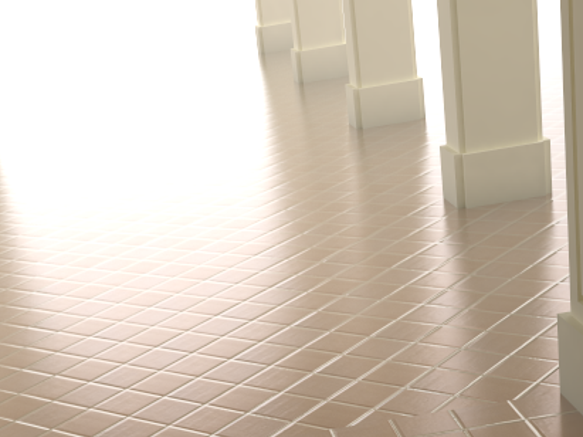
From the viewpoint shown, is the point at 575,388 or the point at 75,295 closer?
the point at 575,388

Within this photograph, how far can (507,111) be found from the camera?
9.94 meters

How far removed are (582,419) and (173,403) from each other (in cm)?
215

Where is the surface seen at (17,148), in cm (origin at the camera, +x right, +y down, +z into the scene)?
(-343, -89, 1554)

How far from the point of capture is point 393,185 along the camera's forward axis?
1109cm

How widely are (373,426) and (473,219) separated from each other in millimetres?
3751

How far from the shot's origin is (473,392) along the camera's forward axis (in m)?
6.51

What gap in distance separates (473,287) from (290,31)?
44.1 ft

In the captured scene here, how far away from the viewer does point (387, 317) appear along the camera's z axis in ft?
25.5

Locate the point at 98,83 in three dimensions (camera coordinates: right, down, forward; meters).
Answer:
(-3.16, -2.20, 20.50)

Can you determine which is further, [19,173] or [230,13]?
[230,13]

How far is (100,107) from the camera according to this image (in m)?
17.9

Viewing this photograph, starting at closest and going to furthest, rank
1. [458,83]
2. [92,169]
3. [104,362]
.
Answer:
[104,362] → [458,83] → [92,169]

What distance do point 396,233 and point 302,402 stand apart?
3172mm

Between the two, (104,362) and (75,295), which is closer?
(104,362)

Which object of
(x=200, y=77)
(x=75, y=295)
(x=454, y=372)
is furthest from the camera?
(x=200, y=77)

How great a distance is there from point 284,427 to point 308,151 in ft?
22.5

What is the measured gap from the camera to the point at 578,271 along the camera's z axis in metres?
6.09

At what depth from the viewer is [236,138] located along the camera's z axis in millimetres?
14185

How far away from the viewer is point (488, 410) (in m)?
6.26

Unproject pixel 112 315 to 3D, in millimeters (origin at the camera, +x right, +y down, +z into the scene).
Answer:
(-1223, 661, 8465)

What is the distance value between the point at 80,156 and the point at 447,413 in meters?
8.89

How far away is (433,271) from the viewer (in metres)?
8.57
